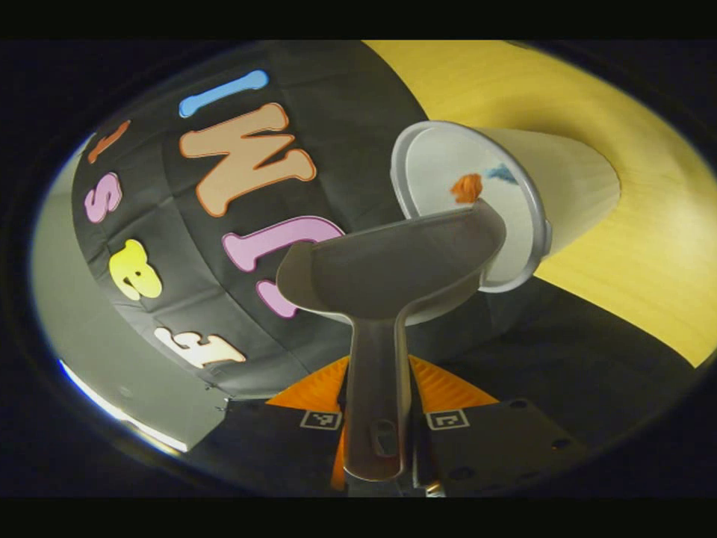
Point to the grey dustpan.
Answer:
[391, 266]

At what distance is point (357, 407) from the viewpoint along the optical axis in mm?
77

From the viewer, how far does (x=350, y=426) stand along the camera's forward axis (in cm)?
7.0

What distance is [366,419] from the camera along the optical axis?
0.237 feet

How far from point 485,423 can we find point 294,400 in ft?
0.243

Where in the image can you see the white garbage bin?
[562,194]

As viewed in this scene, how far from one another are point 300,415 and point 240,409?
0.078 feet

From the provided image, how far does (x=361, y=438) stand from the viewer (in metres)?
0.065

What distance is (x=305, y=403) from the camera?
8.2cm

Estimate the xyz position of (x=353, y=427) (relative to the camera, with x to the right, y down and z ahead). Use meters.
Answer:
(-0.004, 0.066, 0.070)

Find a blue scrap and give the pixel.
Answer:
(503, 173)

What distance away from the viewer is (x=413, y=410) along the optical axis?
7.7cm

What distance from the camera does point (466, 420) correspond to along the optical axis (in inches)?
2.25

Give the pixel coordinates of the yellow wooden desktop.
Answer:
(653,247)

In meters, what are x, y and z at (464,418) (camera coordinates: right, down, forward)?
(0.033, 0.056, 0.058)

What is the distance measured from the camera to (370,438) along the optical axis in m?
0.065
